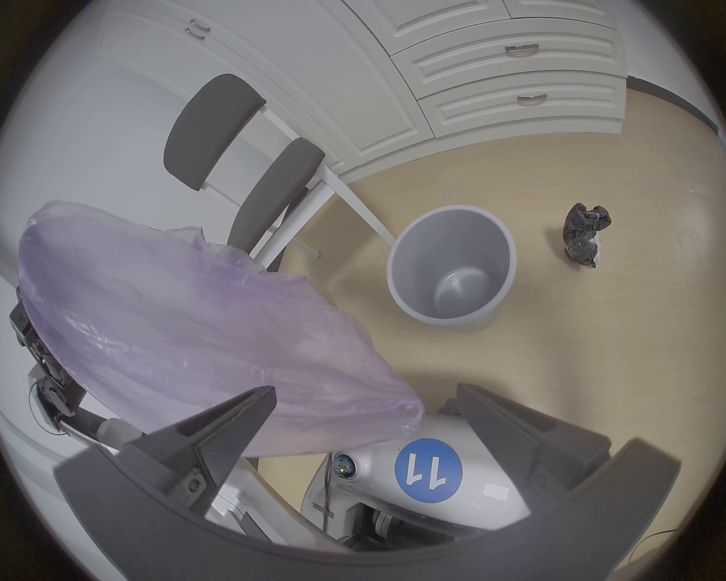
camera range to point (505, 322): 42 cm
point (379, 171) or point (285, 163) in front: Point (285, 163)
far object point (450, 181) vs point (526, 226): Point (450, 181)
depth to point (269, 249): 43 cm
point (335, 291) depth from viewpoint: 81 cm
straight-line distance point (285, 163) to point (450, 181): 57 cm
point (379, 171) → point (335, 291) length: 65 cm
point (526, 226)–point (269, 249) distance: 69 cm
